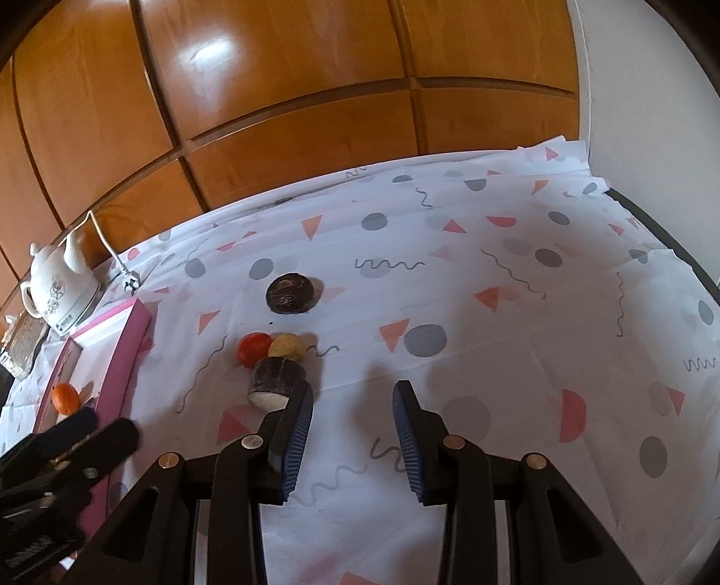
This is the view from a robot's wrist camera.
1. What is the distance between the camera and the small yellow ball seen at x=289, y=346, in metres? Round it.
0.19 metres
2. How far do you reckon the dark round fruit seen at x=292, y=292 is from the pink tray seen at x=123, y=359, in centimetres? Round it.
19 centimetres
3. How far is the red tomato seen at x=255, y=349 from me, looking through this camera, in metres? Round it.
0.20 metres
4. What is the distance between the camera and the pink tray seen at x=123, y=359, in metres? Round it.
0.20 metres
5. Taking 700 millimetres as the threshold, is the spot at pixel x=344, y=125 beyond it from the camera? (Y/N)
N
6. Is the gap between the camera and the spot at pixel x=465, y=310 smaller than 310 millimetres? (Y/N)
Y
